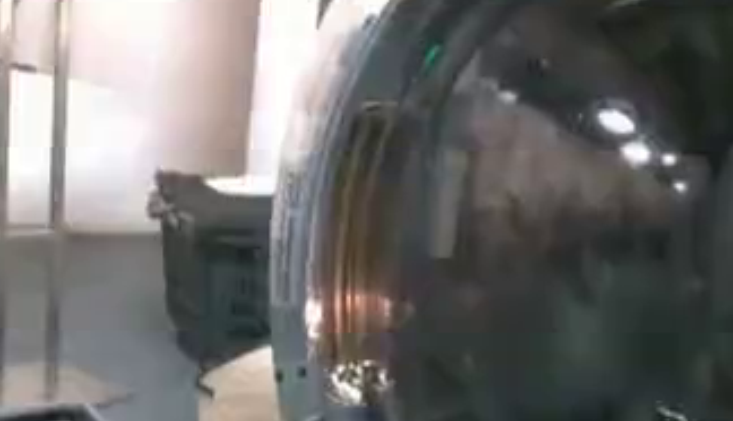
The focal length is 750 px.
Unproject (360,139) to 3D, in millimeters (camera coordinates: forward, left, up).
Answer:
(478, 2, 44)

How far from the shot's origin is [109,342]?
2.012 m

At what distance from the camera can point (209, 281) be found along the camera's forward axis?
1771 mm

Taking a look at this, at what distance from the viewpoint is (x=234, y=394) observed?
1.103 metres

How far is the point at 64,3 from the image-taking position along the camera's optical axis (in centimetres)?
155.7

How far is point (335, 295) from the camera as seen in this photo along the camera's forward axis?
50.2cm

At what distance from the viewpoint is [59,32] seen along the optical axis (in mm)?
1571

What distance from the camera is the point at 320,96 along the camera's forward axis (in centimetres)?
47.3

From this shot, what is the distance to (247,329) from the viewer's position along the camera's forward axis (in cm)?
184.9

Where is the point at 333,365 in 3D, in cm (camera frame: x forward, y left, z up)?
(49.9, 2.0, -10.3)

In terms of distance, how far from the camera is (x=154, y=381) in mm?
1777
